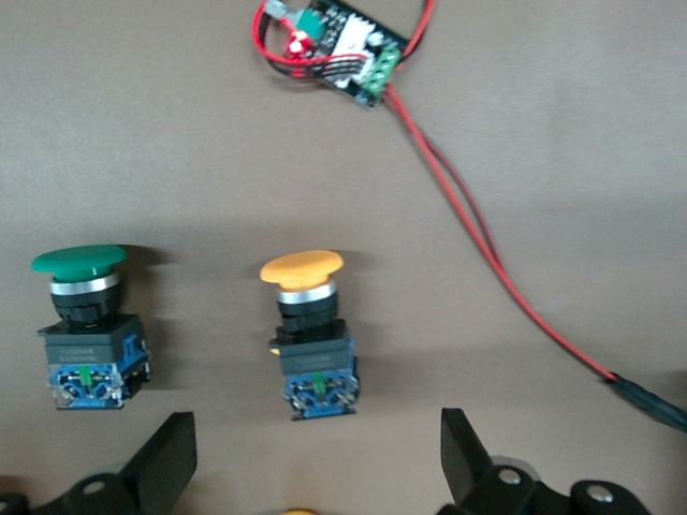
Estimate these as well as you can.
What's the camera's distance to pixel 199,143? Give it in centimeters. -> 20.8 centimeters.
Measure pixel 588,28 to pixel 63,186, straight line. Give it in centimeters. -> 27.1 centimeters.
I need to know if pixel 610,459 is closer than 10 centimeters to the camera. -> No.
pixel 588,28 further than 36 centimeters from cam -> No.
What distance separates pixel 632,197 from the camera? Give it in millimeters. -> 208 millimeters.
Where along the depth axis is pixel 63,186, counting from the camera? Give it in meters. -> 0.213 meters.
